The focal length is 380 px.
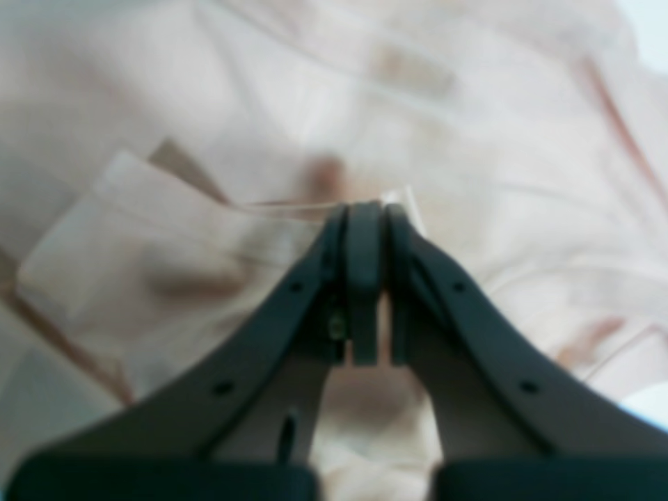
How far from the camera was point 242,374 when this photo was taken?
0.206 ft

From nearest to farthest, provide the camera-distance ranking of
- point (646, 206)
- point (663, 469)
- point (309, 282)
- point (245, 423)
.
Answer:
point (663, 469), point (245, 423), point (309, 282), point (646, 206)

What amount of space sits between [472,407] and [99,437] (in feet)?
0.182

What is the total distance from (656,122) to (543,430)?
0.699ft

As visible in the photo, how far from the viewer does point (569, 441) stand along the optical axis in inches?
1.77

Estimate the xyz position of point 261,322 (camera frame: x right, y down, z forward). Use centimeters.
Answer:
(-1.4, 1.4, 7.6)

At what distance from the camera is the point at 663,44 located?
0.189 m

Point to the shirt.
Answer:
(161,229)

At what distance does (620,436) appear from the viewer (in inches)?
1.77

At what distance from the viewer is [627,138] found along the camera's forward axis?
0.172 meters

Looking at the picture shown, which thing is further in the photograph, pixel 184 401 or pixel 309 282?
pixel 309 282

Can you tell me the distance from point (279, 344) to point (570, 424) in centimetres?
4.7

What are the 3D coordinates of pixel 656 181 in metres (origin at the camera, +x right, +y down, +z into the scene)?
(0.163, -0.035, 0.174)

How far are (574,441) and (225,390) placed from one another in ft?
0.164

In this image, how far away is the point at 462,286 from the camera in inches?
3.22

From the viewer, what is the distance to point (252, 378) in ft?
0.203

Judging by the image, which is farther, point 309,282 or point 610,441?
point 309,282

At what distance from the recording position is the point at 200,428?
5.3 cm
